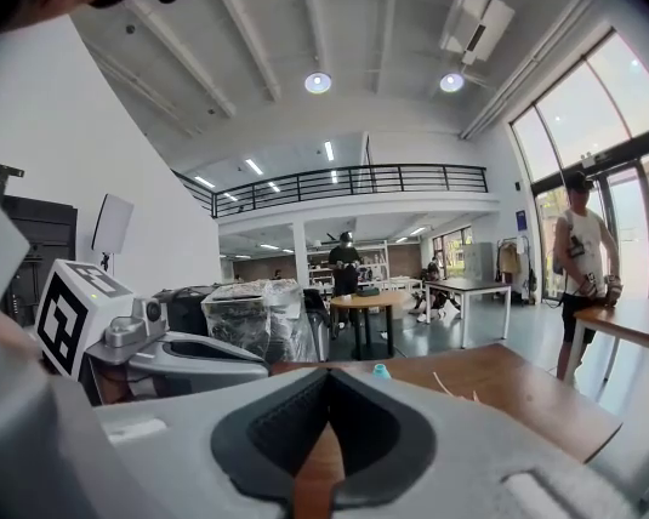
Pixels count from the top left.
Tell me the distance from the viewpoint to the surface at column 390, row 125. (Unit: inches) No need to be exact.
158 in.
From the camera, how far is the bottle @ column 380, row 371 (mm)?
356 mm.
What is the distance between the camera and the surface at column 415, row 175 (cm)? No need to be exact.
403 cm.
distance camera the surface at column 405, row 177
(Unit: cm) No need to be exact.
403 cm.
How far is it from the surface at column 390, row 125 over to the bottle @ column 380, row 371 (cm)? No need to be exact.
542 cm.
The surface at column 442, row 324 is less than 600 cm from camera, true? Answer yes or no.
Yes.
